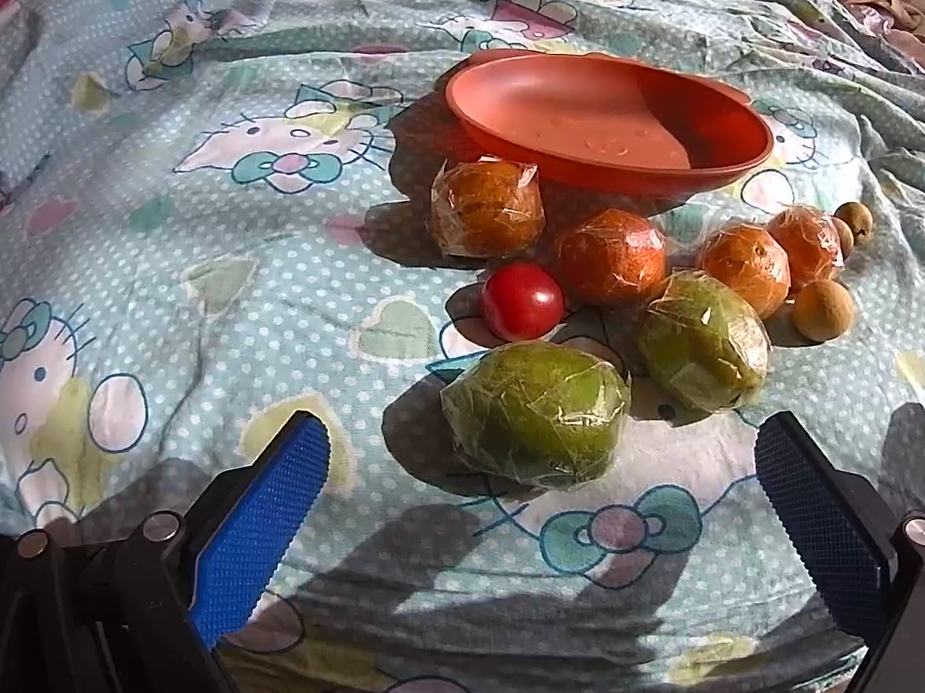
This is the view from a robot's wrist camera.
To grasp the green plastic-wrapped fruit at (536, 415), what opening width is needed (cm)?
5.0
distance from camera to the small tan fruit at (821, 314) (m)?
0.189
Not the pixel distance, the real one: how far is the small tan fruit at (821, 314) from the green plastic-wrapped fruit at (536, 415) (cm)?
12.7
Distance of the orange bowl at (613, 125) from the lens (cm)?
27.0
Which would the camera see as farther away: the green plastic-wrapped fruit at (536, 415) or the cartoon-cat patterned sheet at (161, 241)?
cartoon-cat patterned sheet
